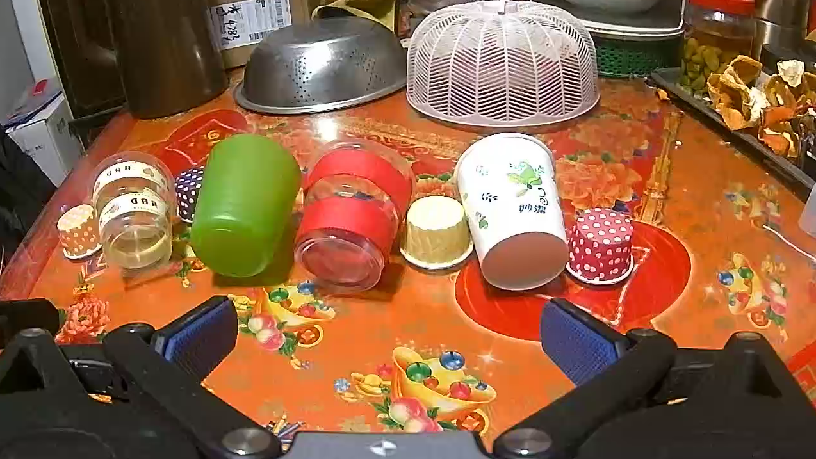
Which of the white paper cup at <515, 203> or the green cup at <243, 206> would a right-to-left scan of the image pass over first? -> the white paper cup
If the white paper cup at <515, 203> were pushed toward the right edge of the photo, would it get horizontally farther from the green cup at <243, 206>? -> yes
